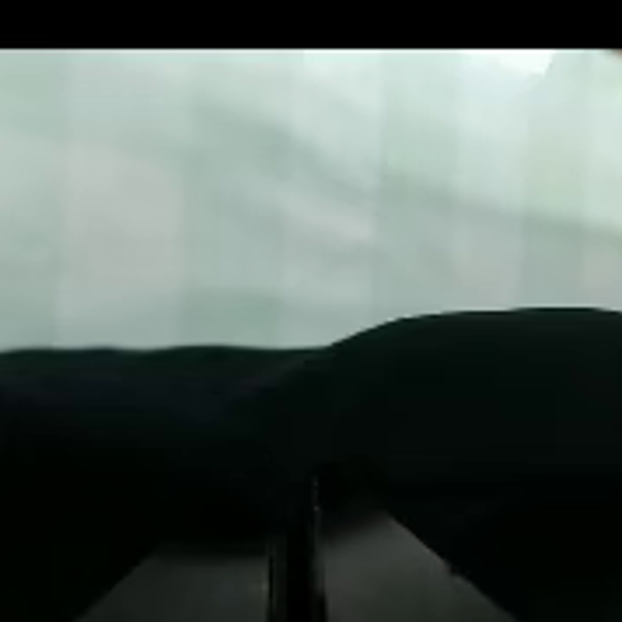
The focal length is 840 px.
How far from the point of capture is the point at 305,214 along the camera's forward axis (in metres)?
0.308

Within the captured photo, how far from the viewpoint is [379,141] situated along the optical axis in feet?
1.074

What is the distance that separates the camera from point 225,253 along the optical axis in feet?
0.953

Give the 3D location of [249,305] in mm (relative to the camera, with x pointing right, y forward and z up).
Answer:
(-21, 294, 2)

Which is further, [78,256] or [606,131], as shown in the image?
[606,131]

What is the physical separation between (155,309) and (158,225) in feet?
0.091

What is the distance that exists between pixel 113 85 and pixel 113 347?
0.277 ft

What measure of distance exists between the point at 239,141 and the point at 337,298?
0.067 m

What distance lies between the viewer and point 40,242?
0.258m

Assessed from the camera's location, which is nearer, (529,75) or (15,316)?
(15,316)

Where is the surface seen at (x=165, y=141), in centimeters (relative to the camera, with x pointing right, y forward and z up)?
(-4.8, 28.2, 5.6)

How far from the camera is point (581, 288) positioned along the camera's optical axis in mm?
381

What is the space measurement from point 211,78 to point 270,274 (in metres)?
0.070

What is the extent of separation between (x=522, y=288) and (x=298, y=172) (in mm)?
116

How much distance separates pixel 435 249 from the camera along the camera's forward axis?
338 mm

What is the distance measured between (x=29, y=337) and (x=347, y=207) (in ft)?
0.416

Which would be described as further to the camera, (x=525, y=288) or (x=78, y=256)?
(x=525, y=288)

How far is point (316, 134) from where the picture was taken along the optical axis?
1.026ft

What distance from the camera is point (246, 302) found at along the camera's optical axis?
0.293 m

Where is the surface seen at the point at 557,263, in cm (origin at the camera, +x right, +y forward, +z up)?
(10.9, 37.3, 2.1)

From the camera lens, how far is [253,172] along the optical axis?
0.977 ft
